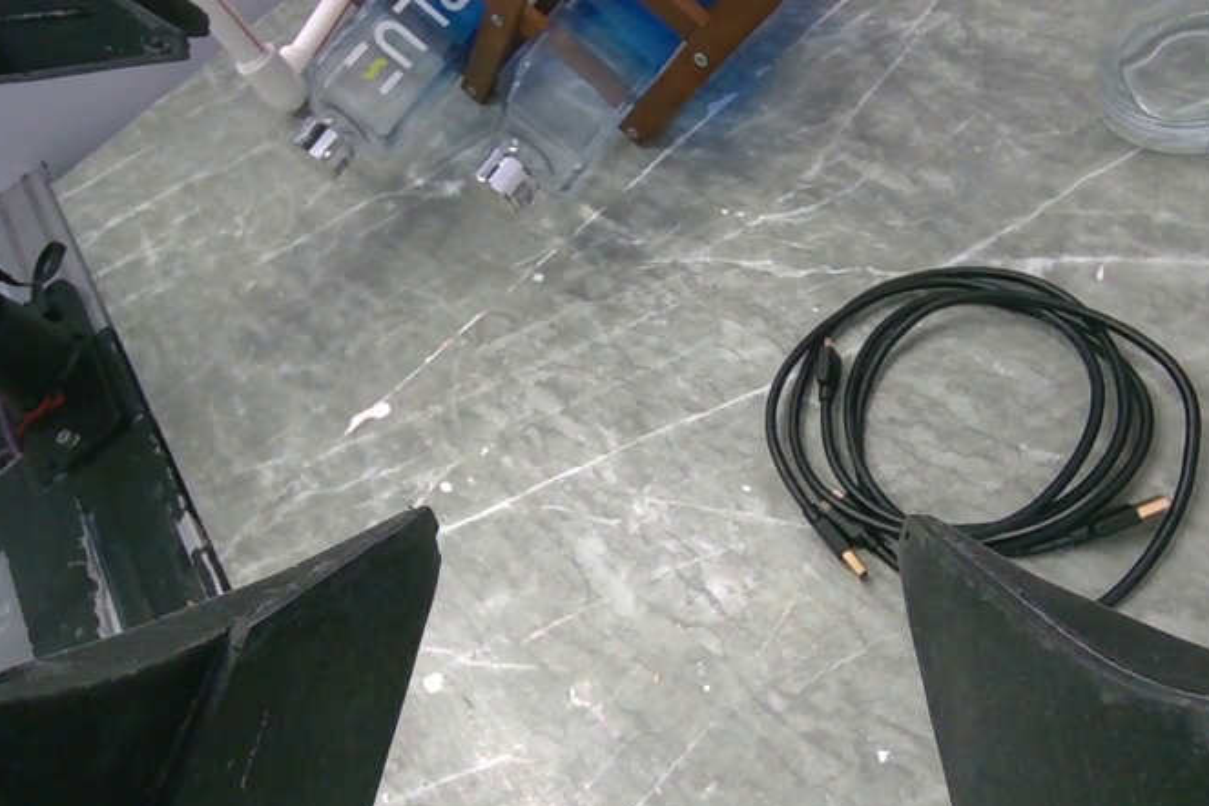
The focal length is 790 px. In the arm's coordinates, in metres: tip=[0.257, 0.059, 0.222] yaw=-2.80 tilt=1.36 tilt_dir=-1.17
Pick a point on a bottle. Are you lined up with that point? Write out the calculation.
Bottle: at (591, 64)
Spot straight below the gripper: (826, 707)
Gap right in the picture ≈ -0.088 m
Gap up in the picture ≈ 0.324 m
Picture right, in the arm's axes = (cos(yaw), sin(yaw)) = (cos(-2.80), sin(-2.80)) = (-0.942, -0.335)
Picture up, in the arm's axes = (-sin(yaw), cos(yaw)) = (0.335, -0.942)
Move = gap right × picture right + gap up × picture up = -0.088 × (-0.942, -0.335) + 0.324 × (0.335, -0.942) = (0.191, -0.276) m
New position = tip + move = (0.257, 0.059) + (0.191, -0.276) = (0.448, -0.217) m
Distance to move = √(0.191² + (-0.276)²) = 0.336 m
Lined up (within 0.02 m)? 0.336 ≥ 0.02, so no
